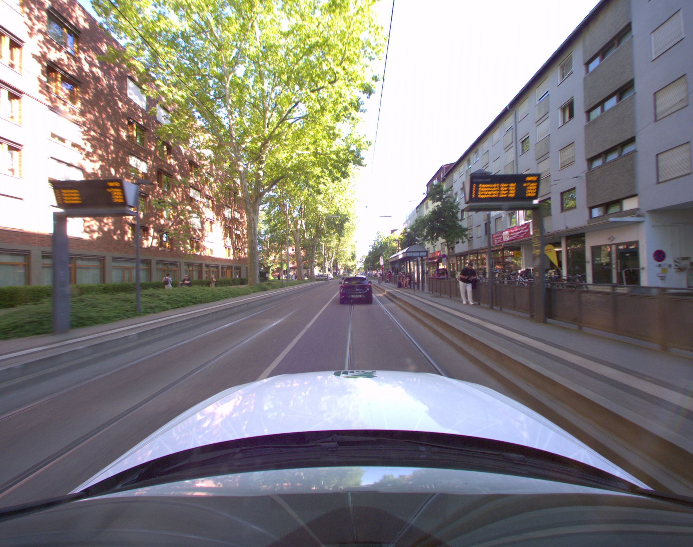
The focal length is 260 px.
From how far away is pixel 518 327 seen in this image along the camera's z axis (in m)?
5.40

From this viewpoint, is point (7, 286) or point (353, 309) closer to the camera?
point (353, 309)

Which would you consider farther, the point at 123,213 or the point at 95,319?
the point at 95,319

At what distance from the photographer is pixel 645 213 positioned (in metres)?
12.2

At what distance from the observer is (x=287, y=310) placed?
11.4 m

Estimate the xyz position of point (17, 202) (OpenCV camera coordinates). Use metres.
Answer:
(-18.92, -3.90, 14.72)

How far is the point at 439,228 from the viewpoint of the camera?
86.4 feet

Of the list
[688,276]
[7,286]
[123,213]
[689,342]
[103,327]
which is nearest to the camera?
[689,342]

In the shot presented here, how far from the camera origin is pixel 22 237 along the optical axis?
14.8 m

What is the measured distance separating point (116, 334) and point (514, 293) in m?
10.1

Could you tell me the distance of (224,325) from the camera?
8.26 meters

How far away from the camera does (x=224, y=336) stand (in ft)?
22.2

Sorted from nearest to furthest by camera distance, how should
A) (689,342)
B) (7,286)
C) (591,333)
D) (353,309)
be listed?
(689,342), (591,333), (353,309), (7,286)

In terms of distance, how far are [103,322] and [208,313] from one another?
262 cm

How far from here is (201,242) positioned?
107ft

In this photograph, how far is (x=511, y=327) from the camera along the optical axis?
18.0ft

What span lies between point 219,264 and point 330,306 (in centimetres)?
3056

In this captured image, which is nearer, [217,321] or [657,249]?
[217,321]

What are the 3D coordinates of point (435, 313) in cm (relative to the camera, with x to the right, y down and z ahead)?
(241, 116, 740)

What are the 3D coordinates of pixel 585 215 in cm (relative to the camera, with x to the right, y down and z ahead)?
(1380, -326, 1528)

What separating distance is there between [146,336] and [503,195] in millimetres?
9028

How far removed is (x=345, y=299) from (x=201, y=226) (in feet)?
92.2

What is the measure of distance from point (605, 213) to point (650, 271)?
3.67m
